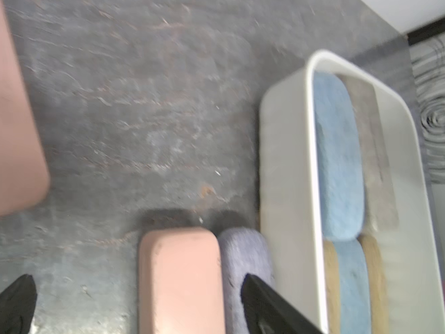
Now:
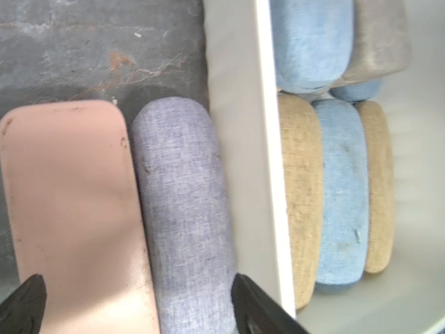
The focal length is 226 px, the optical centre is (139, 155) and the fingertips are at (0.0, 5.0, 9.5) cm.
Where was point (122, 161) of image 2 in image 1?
[217, 276]
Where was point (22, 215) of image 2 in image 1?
[161, 313]
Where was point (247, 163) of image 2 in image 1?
[298, 291]
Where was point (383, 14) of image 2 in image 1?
[380, 194]
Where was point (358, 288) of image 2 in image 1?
out of view
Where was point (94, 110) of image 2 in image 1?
[204, 238]
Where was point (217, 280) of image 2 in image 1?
out of view
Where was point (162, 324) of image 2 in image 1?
out of view
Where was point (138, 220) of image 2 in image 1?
[222, 322]
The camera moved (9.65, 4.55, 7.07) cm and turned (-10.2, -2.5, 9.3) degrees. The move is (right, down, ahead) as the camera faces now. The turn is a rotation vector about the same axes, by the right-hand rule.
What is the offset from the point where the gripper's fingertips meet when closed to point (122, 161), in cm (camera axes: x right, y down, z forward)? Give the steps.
In image 1: (217, 276)
Lens distortion: small
Corrected for the turn = (217, 276) rotated by (10.2, 2.5, -9.3) degrees = (237, 216)
Parallax in x = 237 - 122 = 115 px
Pixels from centre = 237 - 139 = 98 px
Depth = (focal length × move right - pixels from centre × move ahead) / parallax = (226 × 9.65 - 98 × 7.07) / 115 = (2180.9 - 692.86) / 115 = 1488.04 / 115 = 12.9 cm
Right of the camera = (x - centre x) × depth / focal length = (122 - 139) × 12.9 / 226 = -1.0 cm
Down from the camera = (y - centre y) × depth / focal length = (161 - 155) × 12.9 / 226 = 0.3 cm
Offset = (right, down, depth) - fingertips = (-1.0, 0.3, 12.9) - (0.0, 5.0, 9.5) = (-1.0, -4.7, 3.4) cm
Between the fingers? no
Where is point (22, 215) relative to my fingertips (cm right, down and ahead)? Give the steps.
In image 1: (161, 313)
Lens distortion: small
Corrected for the turn = (161, 313) rotated by (10.2, 2.5, -9.3) degrees = (188, 255)
Parallax in x = 188 - 22 = 166 px
Pixels from centre = 188 - 139 = 49 px
Depth = (focal length × move right - pixels from centre × move ahead) / parallax = (226 × 9.65 - 49 × 7.07) / 166 = (2180.9 - 346.43) / 166 = 1834.47 / 166 = 11.1 cm
Right of the camera = (x - centre x) × depth / focal length = (22 - 139) × 11.1 / 226 = -5.7 cm
Down from the camera = (y - centre y) × depth / focal length = (215 - 155) × 11.1 / 226 = 2.9 cm
Offset = (right, down, depth) - fingertips = (-5.7, 2.9, 11.1) - (0.0, 5.0, 9.5) = (-5.7, -2.1, 1.6) cm
Between the fingers? no
